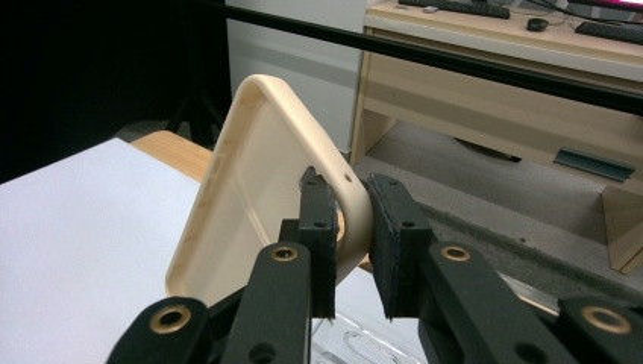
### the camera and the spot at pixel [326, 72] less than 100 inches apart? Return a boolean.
true

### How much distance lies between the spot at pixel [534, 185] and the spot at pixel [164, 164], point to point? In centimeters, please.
176.5 centimeters

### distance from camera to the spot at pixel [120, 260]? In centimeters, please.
41.4 centimeters

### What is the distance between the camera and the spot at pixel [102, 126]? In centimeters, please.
137.3 centimeters

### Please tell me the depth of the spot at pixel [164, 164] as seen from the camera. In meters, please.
0.580 meters

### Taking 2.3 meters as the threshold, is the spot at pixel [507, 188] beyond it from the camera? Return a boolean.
false

